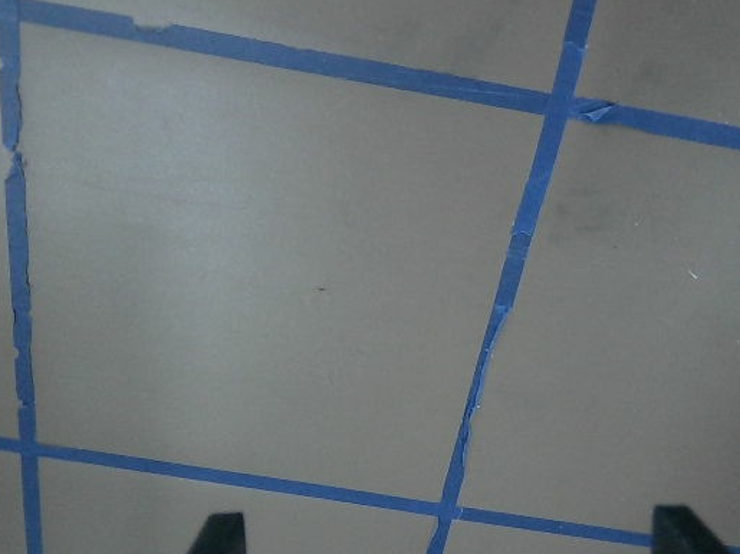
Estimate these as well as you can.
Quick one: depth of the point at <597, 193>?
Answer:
Somewhere near 30.9cm.
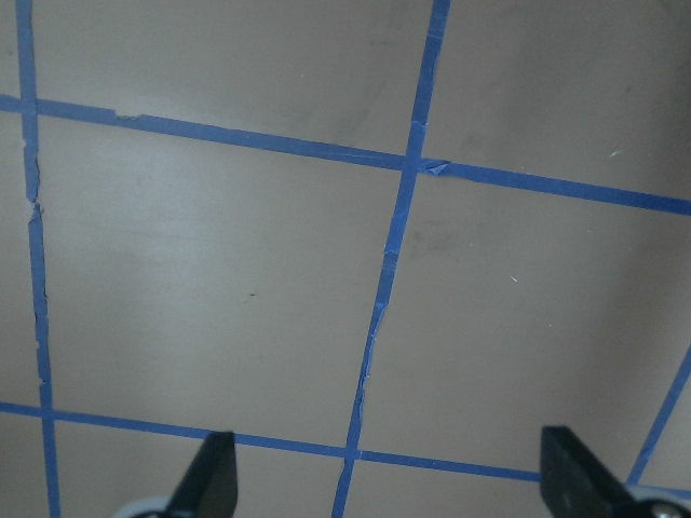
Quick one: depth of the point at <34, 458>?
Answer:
Somewhere near 41.0cm.
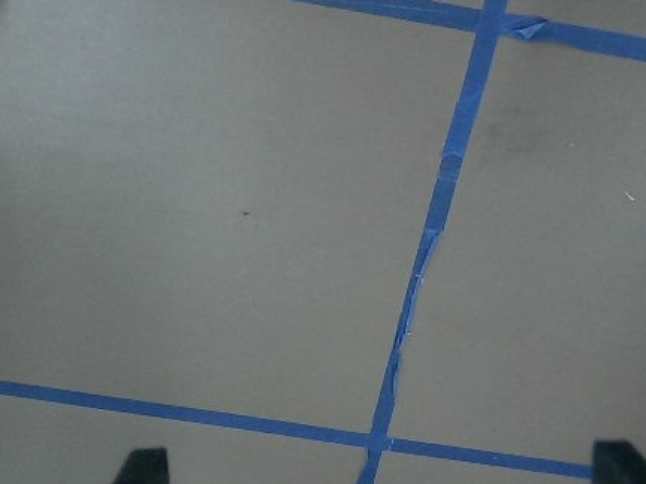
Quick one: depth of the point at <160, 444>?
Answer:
Somewhere near 40.2cm.
